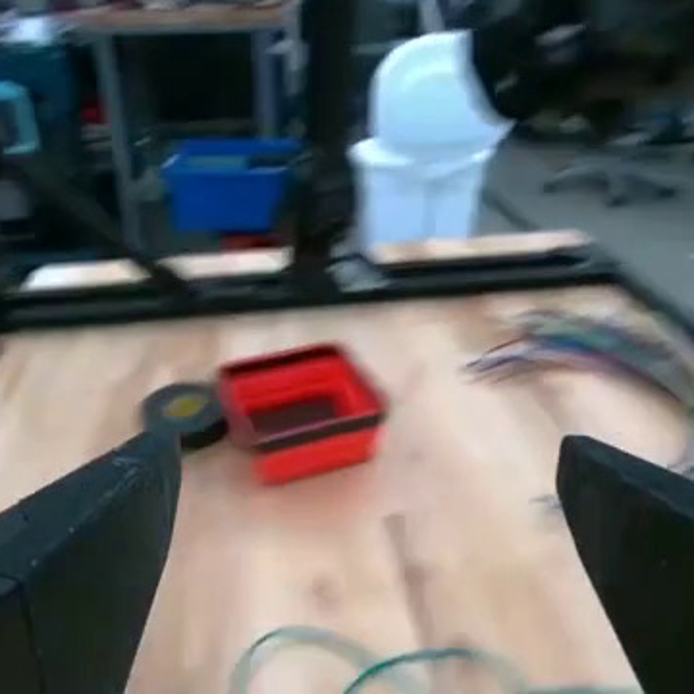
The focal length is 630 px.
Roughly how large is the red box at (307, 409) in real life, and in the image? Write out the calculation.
Physical size ≈ 12.0 cm
Endpoints: (230, 429), (379, 392)
Size in pixels = √((379 - 230)² + (429 - 392)²) = 154 px
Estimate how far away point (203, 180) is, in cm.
198.9
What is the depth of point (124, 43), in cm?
236.2
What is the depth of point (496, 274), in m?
0.75
